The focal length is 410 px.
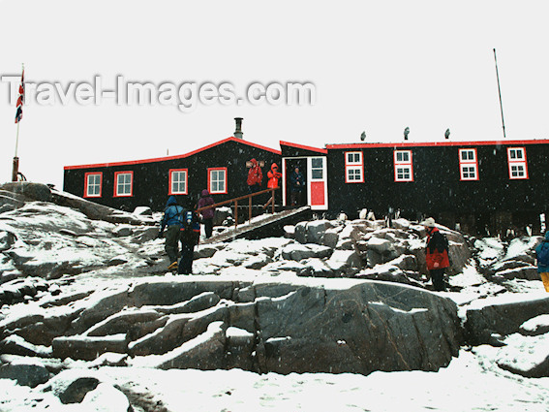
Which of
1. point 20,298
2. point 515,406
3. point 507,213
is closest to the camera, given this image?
point 515,406

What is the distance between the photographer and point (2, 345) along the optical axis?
22.3 ft

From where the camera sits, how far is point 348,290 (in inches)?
280

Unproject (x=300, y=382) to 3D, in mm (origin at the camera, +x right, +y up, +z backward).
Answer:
(389, -2606, -5991)

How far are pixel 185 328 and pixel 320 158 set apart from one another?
13.5 metres

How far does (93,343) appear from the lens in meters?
6.61

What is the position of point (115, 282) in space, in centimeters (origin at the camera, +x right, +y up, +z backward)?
(-325, -157, -838)

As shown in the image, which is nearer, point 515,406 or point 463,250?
point 515,406

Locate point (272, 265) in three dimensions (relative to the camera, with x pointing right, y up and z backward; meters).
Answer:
(-0.05, -1.76, -12.12)

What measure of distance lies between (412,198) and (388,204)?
3.82 feet

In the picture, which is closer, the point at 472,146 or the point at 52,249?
the point at 52,249

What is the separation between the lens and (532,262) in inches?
533

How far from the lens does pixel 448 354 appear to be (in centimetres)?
688

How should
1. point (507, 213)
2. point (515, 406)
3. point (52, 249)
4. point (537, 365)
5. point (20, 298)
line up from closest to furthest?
point (515, 406) → point (537, 365) → point (20, 298) → point (52, 249) → point (507, 213)

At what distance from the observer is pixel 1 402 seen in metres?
5.12

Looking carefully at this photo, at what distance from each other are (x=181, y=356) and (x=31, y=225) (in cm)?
1015

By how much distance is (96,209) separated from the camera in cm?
1835

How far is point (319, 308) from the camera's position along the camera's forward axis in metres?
6.98

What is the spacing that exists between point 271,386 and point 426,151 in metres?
15.7

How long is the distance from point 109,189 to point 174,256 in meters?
13.5

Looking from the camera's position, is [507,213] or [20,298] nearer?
[20,298]

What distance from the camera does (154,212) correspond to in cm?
2112

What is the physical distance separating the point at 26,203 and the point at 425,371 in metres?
16.2
